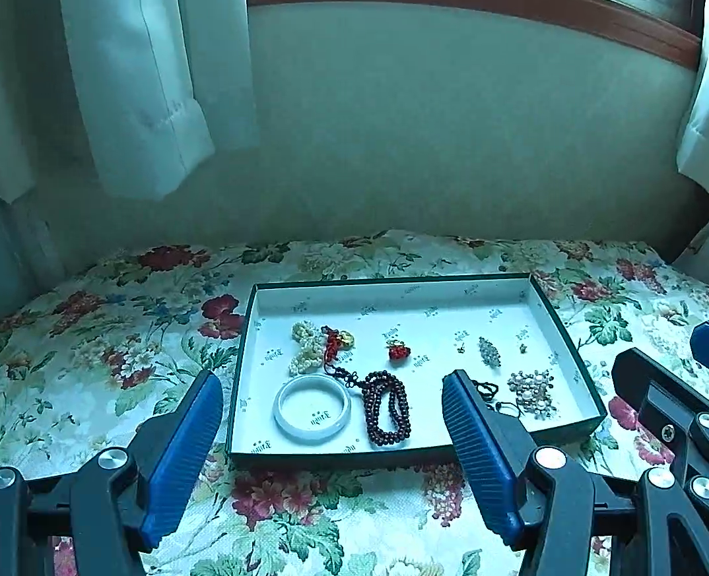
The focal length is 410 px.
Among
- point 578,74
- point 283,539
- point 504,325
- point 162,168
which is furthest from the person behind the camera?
point 578,74

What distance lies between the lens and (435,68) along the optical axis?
516 millimetres

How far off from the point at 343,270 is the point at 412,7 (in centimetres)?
38.1

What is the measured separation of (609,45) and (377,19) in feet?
1.292

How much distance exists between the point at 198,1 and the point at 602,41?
23.70 inches

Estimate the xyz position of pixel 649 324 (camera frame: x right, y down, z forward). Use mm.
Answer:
(394, 52, 437)

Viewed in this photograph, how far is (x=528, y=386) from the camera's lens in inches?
14.37

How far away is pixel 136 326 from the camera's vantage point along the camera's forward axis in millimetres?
445

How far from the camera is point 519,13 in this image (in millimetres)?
457

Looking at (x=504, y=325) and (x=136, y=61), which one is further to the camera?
(x=504, y=325)

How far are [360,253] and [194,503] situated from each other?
38.4 cm

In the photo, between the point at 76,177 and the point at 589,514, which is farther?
the point at 76,177

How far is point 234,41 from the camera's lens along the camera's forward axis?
15.93 inches

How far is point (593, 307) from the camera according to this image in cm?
47.2

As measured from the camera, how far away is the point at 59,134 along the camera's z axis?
450 millimetres

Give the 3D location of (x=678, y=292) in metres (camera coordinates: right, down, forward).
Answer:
(0.518, 0.012, 0.496)

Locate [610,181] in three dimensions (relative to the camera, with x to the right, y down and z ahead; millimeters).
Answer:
(483, -195, 636)

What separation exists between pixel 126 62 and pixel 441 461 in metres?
0.464

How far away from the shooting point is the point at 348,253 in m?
0.565

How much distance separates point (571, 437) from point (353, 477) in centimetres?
20.0

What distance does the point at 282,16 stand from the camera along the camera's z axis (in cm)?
45.6

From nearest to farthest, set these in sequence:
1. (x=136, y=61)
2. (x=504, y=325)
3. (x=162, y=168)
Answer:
(x=136, y=61), (x=162, y=168), (x=504, y=325)

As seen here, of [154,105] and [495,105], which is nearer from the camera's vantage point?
[154,105]
